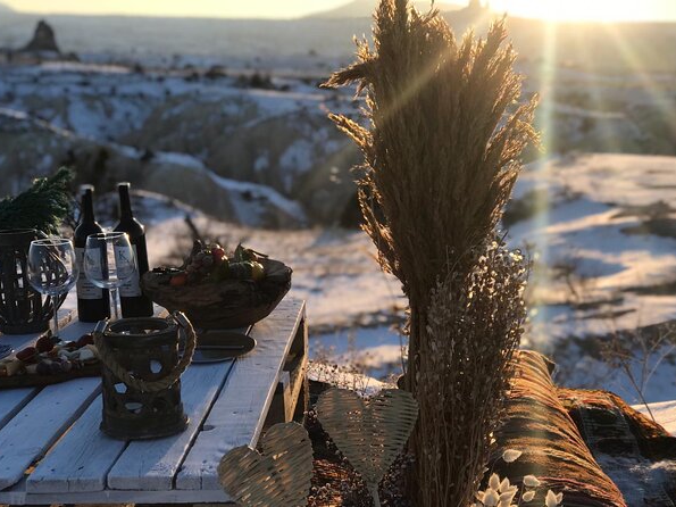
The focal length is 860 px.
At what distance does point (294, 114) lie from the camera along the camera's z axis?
30687mm

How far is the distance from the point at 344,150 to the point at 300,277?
16735 mm

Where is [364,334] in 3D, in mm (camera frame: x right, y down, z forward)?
(258, 802, 8457)

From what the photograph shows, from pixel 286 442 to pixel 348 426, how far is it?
0.97 feet

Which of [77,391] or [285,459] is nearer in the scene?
[285,459]

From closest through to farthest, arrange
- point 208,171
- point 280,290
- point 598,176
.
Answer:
point 280,290 < point 598,176 < point 208,171

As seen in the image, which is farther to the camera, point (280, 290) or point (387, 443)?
point (280, 290)

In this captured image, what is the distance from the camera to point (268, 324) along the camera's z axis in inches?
140

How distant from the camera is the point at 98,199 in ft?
46.3

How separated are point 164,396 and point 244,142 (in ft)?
92.8

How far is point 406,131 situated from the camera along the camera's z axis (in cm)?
280

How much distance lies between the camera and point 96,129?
34417 millimetres

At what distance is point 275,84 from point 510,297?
39.2m

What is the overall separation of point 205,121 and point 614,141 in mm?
15683

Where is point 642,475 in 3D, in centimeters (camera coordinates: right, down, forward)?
(130, 95, 369)

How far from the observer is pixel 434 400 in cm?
275

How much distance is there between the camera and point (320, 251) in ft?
44.3

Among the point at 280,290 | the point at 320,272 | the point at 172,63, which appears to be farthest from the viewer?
the point at 172,63

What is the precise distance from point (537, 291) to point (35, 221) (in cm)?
694

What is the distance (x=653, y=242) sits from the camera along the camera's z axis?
11.2 m

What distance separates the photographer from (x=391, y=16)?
284cm

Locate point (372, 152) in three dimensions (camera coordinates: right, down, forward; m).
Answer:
(0.12, -0.35, 2.96)

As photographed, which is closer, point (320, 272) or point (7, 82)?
point (320, 272)
